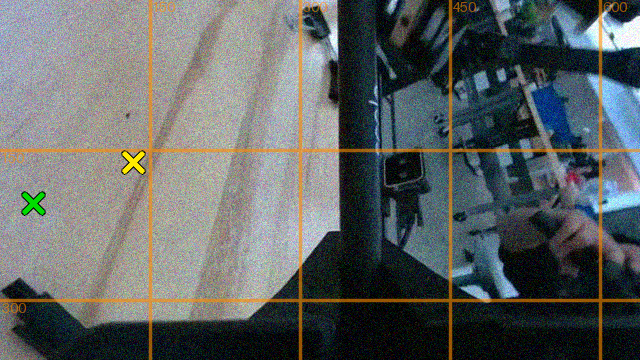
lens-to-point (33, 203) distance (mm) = 130
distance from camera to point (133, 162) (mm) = 167
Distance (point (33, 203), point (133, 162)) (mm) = 45
